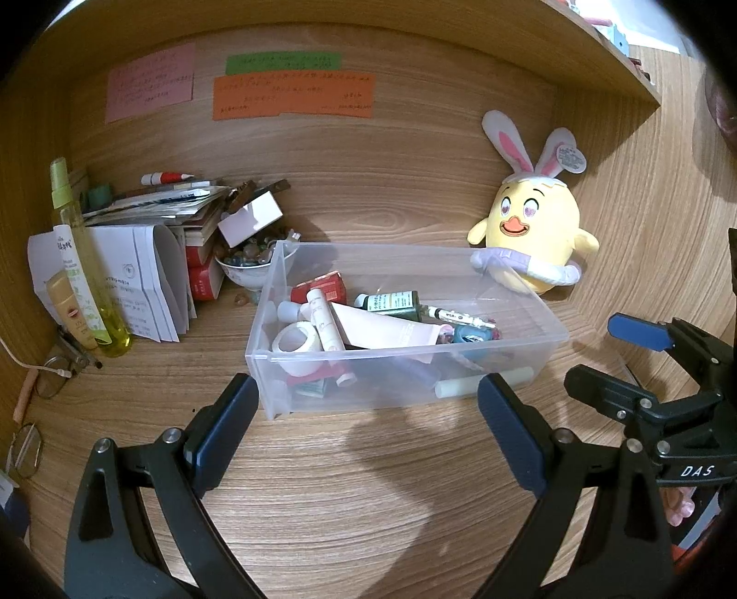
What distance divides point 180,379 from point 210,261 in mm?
137

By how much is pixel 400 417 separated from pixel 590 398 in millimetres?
151

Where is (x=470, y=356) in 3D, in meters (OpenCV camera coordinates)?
(0.073, 0.042, 0.190)

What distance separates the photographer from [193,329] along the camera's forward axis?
27.3 centimetres

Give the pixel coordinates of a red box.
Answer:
(319, 286)

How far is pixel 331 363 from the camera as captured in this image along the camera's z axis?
0.565ft

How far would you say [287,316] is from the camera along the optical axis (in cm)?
25.1

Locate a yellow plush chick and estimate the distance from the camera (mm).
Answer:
(534, 226), 316 mm

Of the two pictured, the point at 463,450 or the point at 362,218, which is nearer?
the point at 463,450

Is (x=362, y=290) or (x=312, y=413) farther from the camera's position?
(x=362, y=290)

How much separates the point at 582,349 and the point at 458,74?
415mm

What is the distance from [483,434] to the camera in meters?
0.203

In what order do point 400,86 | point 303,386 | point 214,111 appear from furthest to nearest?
point 400,86 > point 214,111 > point 303,386

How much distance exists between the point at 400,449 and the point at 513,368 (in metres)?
0.118

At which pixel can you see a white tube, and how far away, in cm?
(324, 320), 21.8 cm

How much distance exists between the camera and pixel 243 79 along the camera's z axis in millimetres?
247

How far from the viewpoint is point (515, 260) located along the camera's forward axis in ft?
1.049

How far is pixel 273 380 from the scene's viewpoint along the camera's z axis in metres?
0.175

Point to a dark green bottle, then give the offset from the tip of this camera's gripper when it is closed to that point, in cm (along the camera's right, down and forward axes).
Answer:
(394, 302), offset (2.4, -3.1, 12.9)

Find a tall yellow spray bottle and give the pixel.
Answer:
(83, 257)

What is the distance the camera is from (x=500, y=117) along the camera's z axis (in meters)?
0.321

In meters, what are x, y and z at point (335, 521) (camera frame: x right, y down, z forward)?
(-0.022, 0.146, 0.142)

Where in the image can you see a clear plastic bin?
(506, 363)
